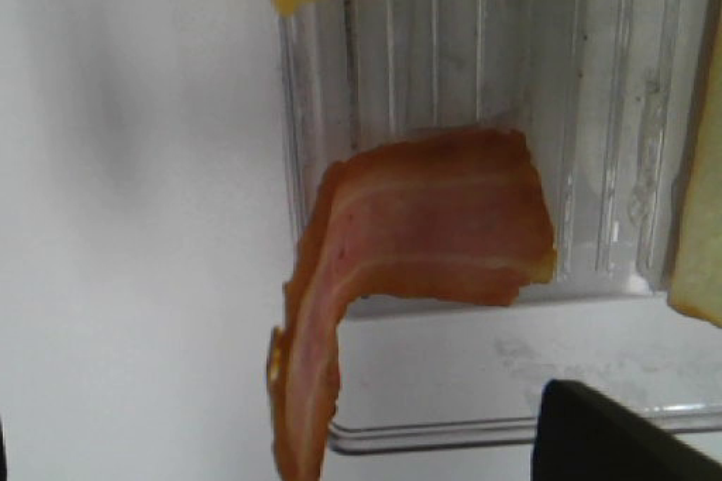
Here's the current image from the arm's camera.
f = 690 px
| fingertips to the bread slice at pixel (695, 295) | 5 in |
